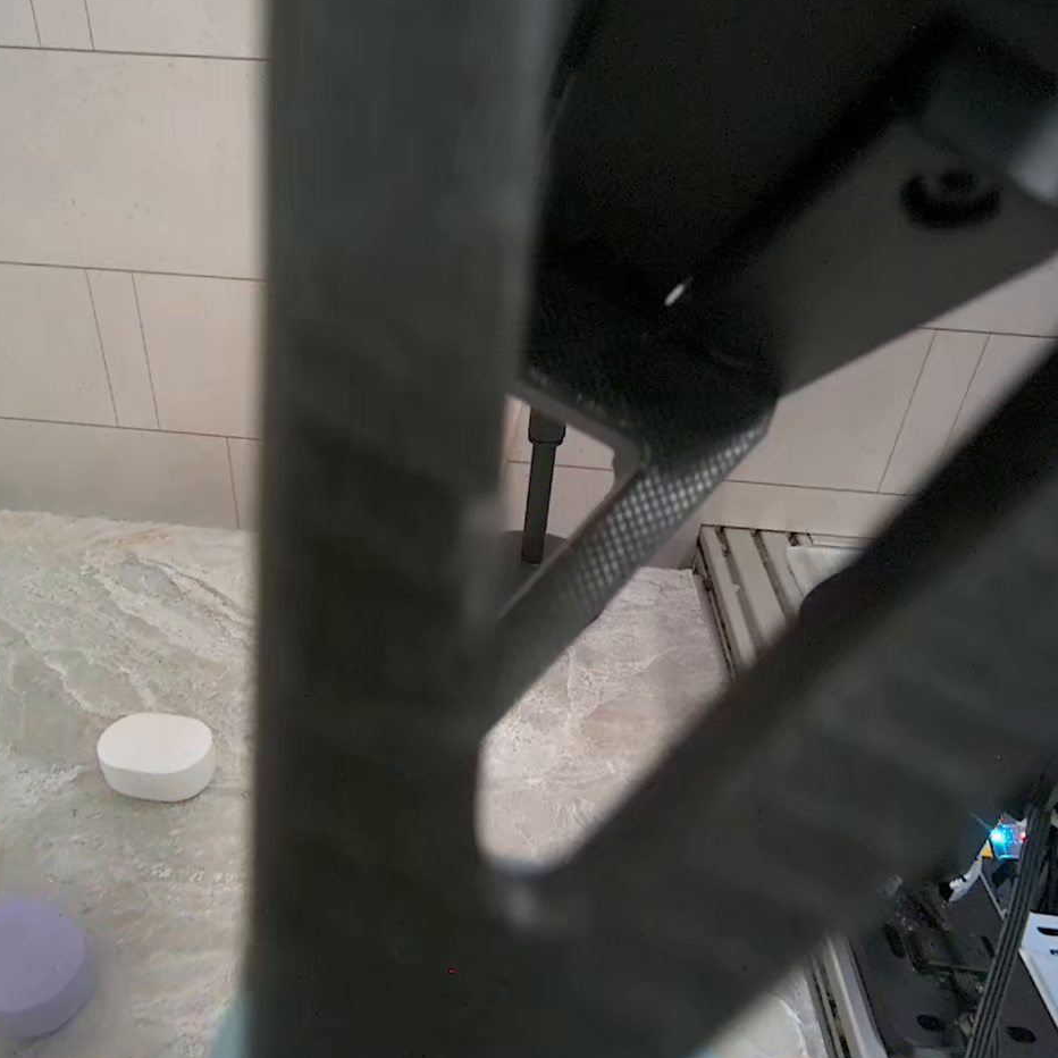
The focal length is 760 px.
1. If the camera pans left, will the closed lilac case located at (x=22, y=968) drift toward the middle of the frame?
yes
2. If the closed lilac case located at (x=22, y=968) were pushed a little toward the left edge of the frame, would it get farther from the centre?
yes
